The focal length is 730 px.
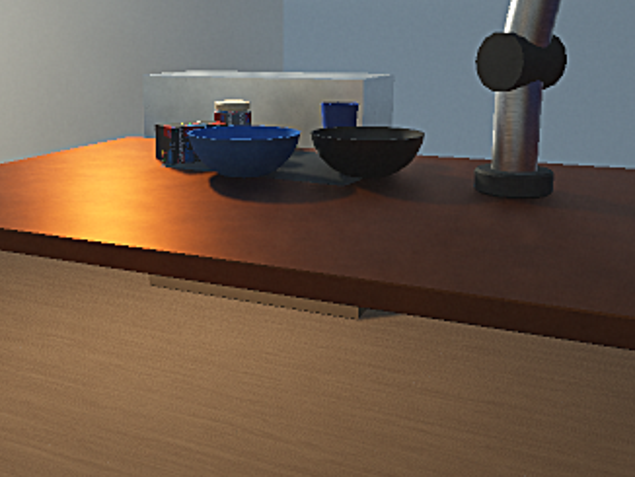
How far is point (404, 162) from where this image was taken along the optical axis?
1.20m

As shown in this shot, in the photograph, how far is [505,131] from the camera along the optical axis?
3.530 ft

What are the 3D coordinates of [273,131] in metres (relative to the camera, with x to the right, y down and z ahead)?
(-0.081, -0.196, 1.305)

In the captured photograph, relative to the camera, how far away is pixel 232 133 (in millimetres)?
1311

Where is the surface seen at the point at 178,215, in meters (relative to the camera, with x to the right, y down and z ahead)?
(-0.185, -0.032, 0.946)

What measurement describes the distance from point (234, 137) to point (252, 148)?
181mm

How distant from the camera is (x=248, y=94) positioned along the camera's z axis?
2462mm

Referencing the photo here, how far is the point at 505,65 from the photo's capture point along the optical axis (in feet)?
3.41

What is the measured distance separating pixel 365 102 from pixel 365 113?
0.04m

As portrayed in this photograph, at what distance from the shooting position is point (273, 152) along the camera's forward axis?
116.5 centimetres

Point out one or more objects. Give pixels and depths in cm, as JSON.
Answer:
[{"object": "bowl", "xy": [244, 152], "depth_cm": 114.5}]

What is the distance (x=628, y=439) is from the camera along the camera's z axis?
1857mm

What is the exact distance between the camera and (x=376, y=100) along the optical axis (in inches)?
97.43
